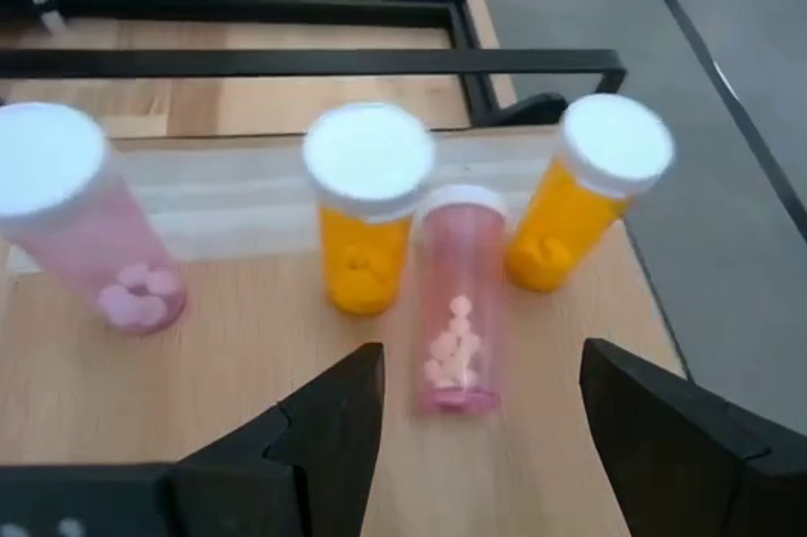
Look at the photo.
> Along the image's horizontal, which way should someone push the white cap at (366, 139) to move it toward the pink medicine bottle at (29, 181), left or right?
left
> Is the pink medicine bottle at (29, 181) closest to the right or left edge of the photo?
left
